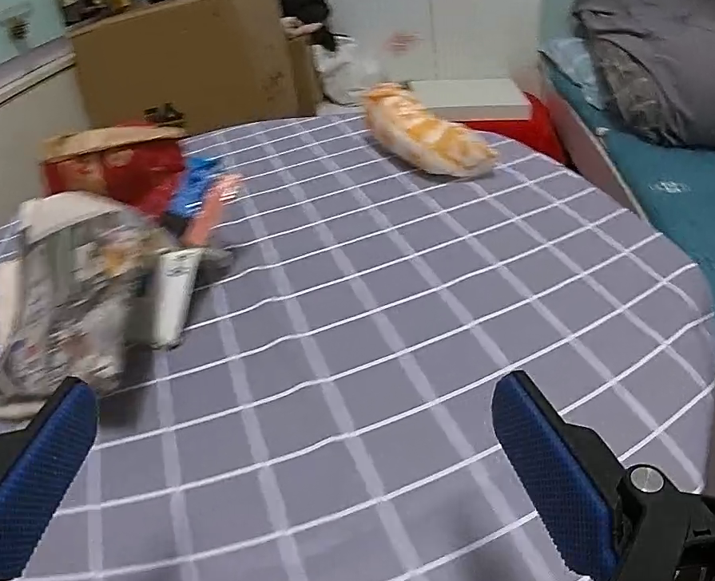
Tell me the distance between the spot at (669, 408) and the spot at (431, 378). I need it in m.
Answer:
Around 0.114 meters.
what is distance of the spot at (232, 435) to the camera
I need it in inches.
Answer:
The spot at (232, 435) sits about 8.1 inches away.
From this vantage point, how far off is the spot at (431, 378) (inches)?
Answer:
Maybe 8.7 inches.
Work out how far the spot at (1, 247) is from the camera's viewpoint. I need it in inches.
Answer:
14.4 inches or so.
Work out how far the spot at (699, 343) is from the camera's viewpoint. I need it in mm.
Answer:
Roughly 206 millimeters from the viewpoint.
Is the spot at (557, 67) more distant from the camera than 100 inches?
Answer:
nope
